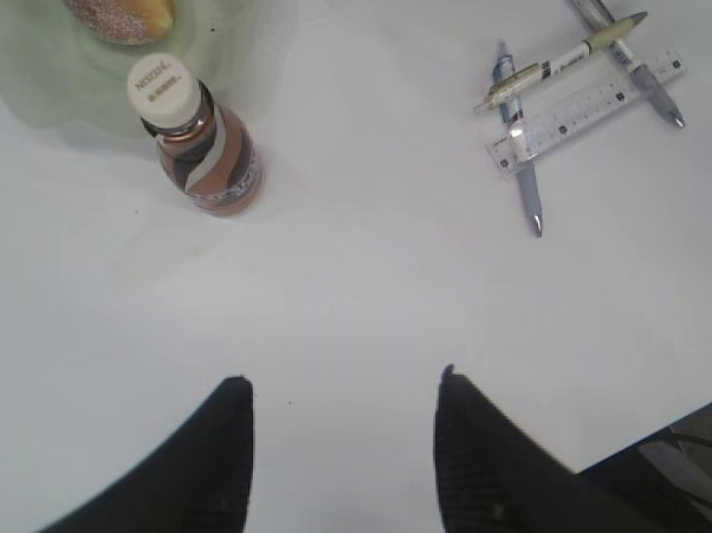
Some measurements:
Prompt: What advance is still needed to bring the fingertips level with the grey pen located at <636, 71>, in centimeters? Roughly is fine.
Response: 36 centimeters

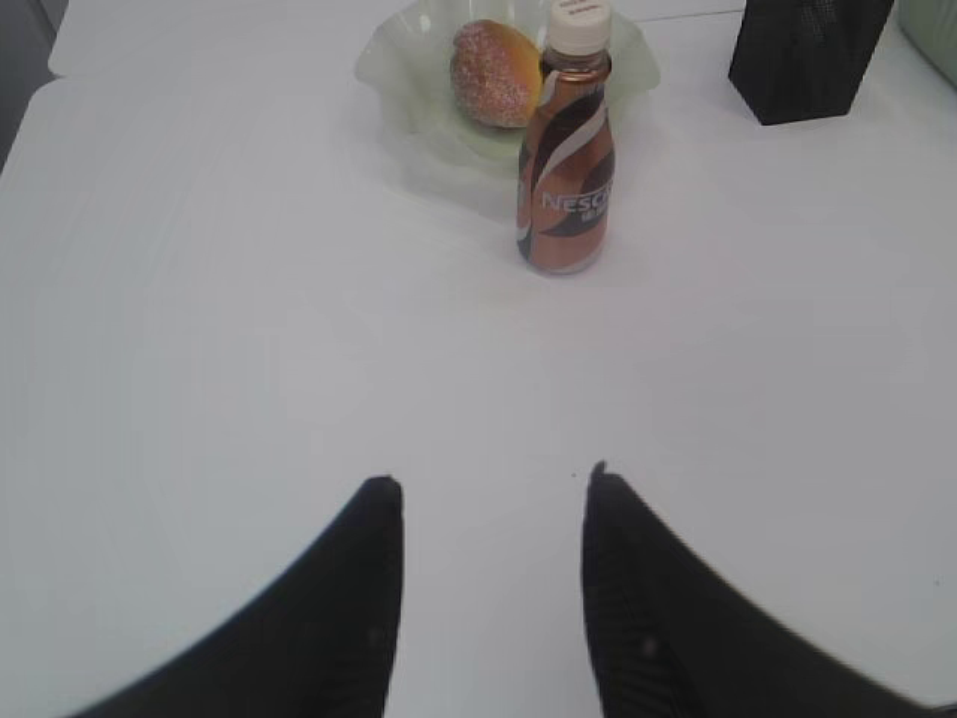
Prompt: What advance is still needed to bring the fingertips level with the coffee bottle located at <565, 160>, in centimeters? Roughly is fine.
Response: 31 centimeters

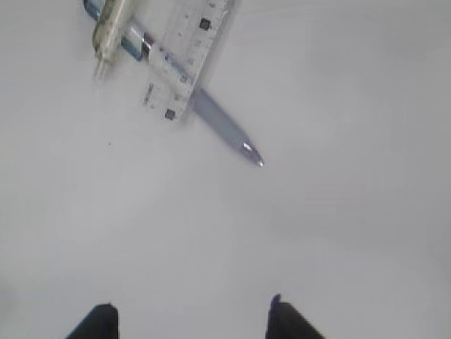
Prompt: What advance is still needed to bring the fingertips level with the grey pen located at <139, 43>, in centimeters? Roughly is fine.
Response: 17 centimeters

